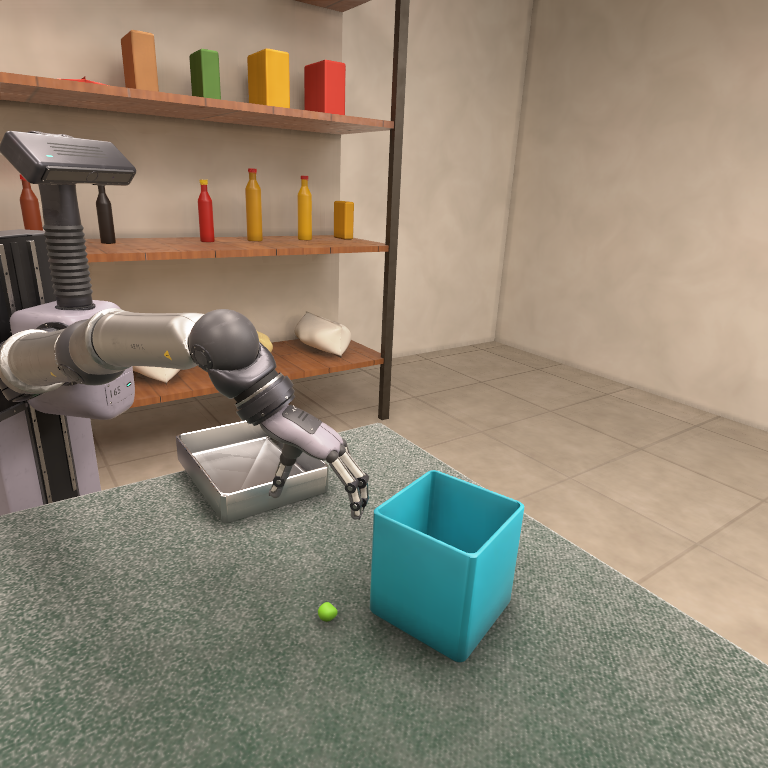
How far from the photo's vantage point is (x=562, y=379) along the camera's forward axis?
397.2cm

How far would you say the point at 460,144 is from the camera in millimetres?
4039

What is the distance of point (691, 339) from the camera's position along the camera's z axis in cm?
349.4

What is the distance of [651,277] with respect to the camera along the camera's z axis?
364.0 cm

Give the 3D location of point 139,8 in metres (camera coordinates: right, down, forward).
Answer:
(-1.064, -1.635, 2.376)

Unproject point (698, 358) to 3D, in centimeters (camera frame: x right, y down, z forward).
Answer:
(200.4, -16.2, 347.8)

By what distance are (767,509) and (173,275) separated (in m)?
3.007

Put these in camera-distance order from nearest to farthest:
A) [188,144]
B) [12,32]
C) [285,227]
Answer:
[12,32] < [188,144] < [285,227]

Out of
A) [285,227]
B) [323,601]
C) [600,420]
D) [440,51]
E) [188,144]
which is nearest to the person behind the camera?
[323,601]

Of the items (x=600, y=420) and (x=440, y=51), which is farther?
(x=440, y=51)

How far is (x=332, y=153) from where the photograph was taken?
10.139 feet

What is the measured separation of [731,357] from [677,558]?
181.4cm

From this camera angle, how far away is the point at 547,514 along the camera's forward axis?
90.31 inches

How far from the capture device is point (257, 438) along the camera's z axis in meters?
1.057

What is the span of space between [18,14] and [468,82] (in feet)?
9.153

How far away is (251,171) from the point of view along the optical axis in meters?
2.619

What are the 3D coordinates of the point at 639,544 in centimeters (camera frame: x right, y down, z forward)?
(99.4, 62.4, 212.3)

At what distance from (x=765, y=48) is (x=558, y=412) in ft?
7.366

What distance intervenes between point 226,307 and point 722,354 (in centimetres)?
298.0

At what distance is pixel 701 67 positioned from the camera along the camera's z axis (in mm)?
3194

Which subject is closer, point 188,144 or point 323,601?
point 323,601

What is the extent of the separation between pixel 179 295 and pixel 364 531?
7.829 ft

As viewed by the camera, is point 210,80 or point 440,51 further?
point 440,51
